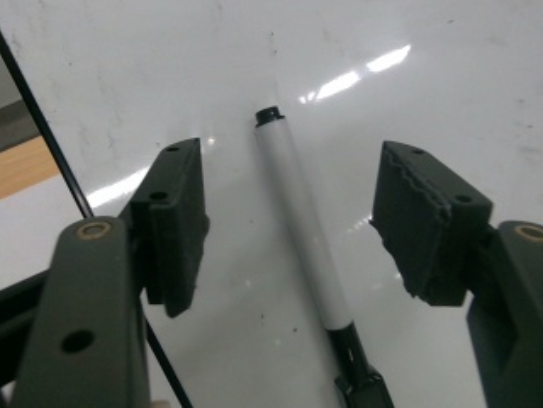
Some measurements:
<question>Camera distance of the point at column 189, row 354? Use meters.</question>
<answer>0.124 meters</answer>
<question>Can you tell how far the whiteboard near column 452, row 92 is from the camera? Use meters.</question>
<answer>0.138 meters</answer>
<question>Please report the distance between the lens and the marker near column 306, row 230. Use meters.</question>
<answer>0.127 meters</answer>
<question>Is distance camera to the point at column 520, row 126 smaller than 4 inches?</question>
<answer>no</answer>
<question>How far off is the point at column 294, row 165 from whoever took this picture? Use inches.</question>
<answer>5.0 inches</answer>
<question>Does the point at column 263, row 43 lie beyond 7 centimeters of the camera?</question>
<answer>yes</answer>
